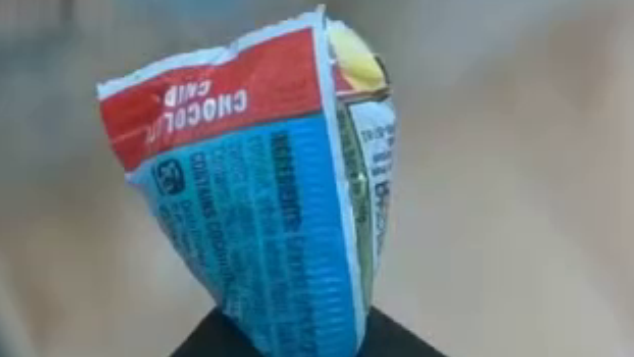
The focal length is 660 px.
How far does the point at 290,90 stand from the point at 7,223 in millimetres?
124

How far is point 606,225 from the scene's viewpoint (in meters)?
0.212

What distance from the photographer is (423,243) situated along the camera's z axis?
0.636 feet

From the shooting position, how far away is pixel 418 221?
0.195 meters

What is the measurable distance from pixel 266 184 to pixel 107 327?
0.112m

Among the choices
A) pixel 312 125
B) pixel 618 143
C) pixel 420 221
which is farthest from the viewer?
pixel 618 143

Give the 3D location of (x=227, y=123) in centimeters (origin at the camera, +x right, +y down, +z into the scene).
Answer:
(-1.0, -0.6, 7.1)

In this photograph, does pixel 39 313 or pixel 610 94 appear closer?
pixel 39 313

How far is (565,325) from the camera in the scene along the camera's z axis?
199 millimetres

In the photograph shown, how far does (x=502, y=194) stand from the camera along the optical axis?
20.5 cm

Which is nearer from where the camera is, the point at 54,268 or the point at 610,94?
the point at 54,268

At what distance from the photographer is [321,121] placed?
0.232 feet

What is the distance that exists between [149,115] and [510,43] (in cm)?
17.0

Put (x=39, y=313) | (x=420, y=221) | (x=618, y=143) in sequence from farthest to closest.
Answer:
(x=618, y=143)
(x=420, y=221)
(x=39, y=313)

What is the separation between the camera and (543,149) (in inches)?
8.39

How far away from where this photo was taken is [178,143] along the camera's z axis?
7.2 cm

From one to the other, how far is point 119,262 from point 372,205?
11.1 centimetres

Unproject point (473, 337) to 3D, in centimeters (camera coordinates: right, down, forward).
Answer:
(4.3, 4.4, 19.0)

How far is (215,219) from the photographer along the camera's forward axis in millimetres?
74

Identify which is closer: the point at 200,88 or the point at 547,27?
the point at 200,88

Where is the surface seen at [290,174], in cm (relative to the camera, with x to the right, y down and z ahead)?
(-0.3, 0.0, 7.1)
